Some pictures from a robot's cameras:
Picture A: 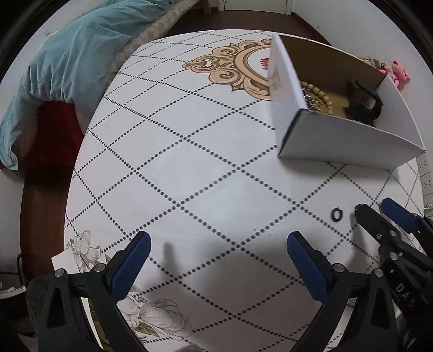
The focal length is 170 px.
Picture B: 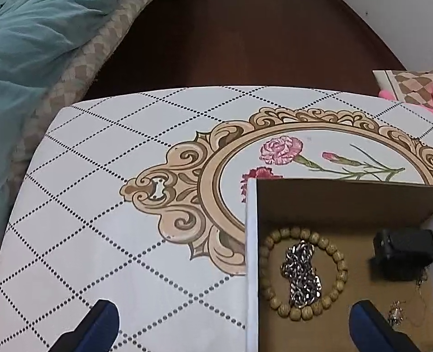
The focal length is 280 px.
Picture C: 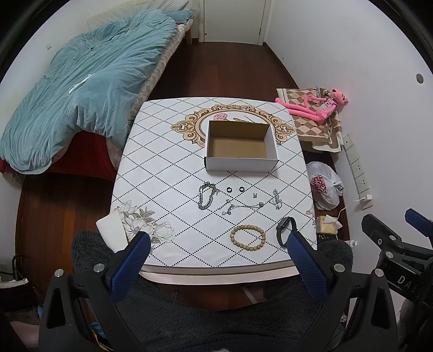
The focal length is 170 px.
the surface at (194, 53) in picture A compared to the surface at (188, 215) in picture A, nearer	The surface at (188, 215) in picture A
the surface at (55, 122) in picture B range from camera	34.5 cm
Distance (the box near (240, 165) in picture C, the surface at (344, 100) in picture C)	86.1 cm
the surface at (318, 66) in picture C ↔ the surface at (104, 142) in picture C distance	143.3 cm
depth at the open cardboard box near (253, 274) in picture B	14.1 cm
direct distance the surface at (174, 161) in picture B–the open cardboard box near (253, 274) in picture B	16.9 cm
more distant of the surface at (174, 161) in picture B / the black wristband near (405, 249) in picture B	The surface at (174, 161) in picture B
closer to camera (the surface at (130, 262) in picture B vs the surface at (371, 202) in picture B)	The surface at (371, 202) in picture B
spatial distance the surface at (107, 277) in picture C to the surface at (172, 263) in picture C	32.5 cm
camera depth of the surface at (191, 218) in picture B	24.3 cm
